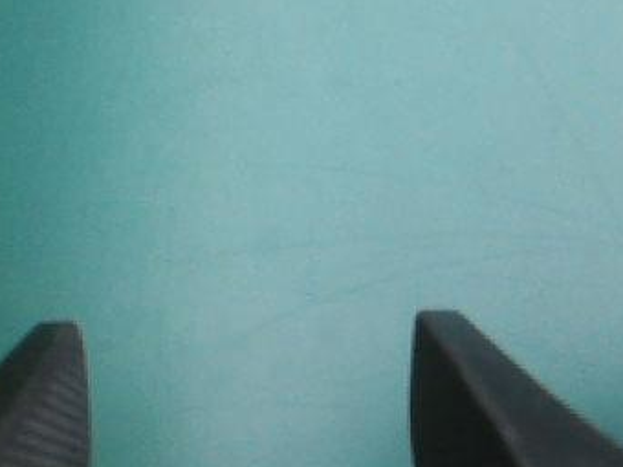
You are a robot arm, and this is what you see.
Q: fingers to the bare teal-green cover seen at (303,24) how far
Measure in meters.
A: 0.249 meters
